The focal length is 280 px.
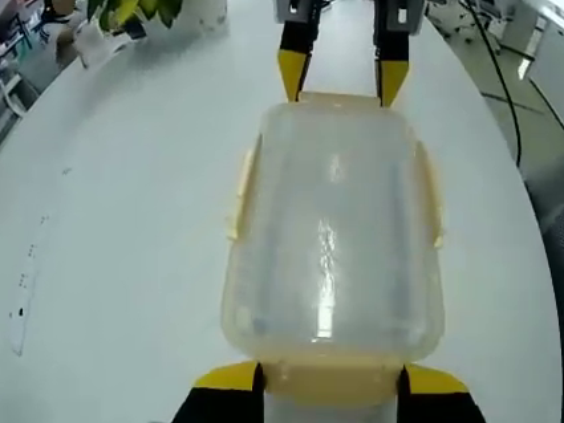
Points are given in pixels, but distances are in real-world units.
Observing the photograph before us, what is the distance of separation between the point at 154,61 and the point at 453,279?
0.62 m

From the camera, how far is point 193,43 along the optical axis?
498 mm

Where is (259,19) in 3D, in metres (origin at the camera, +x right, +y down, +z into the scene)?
(-0.072, -0.436, 0.531)

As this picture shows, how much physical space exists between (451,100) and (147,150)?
402 millimetres

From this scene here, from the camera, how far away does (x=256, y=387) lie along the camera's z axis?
0.278 ft

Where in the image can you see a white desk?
[112, 239]

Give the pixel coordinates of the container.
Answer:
[333,245]

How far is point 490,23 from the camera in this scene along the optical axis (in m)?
2.08

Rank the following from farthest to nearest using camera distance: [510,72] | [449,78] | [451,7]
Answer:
1. [451,7]
2. [510,72]
3. [449,78]

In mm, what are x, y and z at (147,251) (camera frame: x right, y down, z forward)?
(-127, 34, 240)

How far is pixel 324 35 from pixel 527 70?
3.11 m

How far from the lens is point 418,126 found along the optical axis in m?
0.29

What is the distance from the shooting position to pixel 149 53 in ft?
1.71

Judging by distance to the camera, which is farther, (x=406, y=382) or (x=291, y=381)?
(x=291, y=381)

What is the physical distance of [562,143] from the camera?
1.34m

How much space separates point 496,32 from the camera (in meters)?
2.10

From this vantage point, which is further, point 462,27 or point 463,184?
point 462,27

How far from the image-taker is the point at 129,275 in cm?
23.0

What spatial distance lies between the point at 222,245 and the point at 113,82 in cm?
49.8
